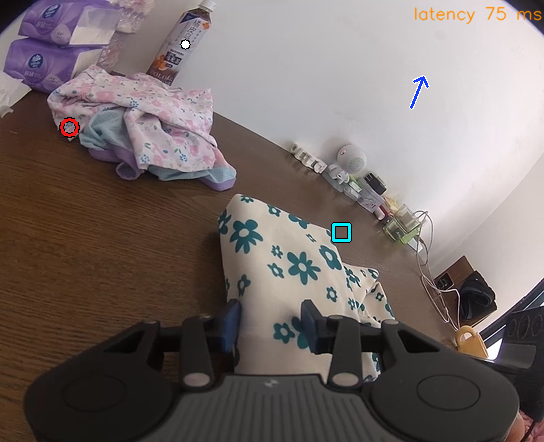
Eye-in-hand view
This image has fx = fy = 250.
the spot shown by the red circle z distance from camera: 17.6cm.
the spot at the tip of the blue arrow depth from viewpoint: 52.7cm.
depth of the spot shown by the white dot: 33.4cm.
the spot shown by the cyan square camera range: 47.6cm.
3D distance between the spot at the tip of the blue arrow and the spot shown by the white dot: 65.7cm.
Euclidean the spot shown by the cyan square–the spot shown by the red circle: 46.6cm.
